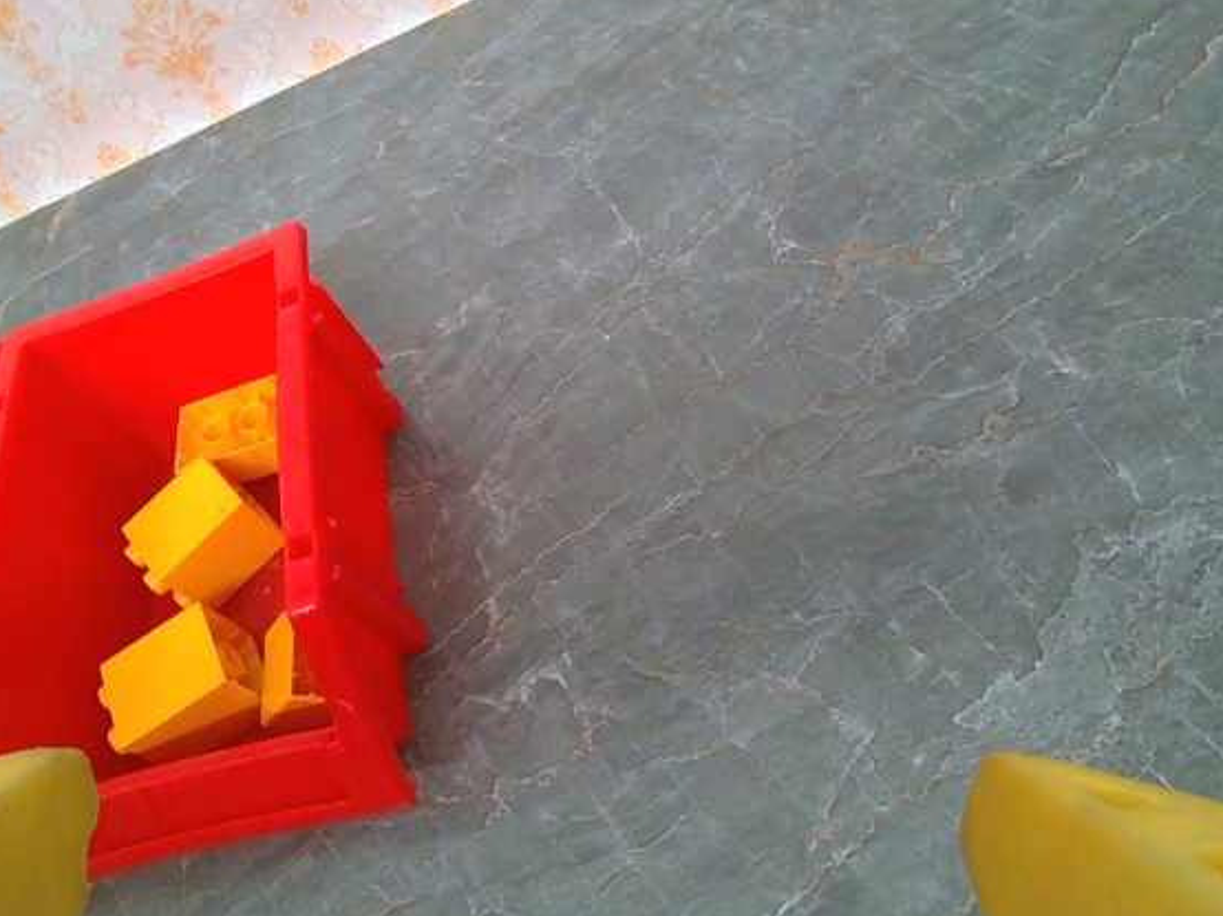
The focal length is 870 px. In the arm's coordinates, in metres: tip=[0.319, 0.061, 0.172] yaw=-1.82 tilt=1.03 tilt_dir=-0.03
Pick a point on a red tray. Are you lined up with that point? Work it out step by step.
Red tray: pixel (32, 597)
Where the gripper would land if lowered straight down: (739, 902)
Gap right in the picture ≈ -0.200 m
Gap up in the picture ≈ 0.085 m
Picture right, in the arm's axes = (cos(yaw), sin(yaw)) = (cos(-1.82), sin(-1.82)) = (-0.247, -0.969)
Picture up, in the arm's axes = (-sin(yaw), cos(yaw)) = (0.969, -0.247)
Move = gap right * picture right + gap up * picture up = -0.200 * (-0.247, -0.969) + 0.085 * (0.969, -0.247) = (0.132, 0.173) m
Target = tip + move = (0.319, 0.061) + (0.132, 0.173) = (0.451, 0.234) m
Distance to move = sqrt(0.132^2 + 0.173^2) = 0.218 m
Lined up (within 0.02 m)? 0.218 >= 0.02, so no
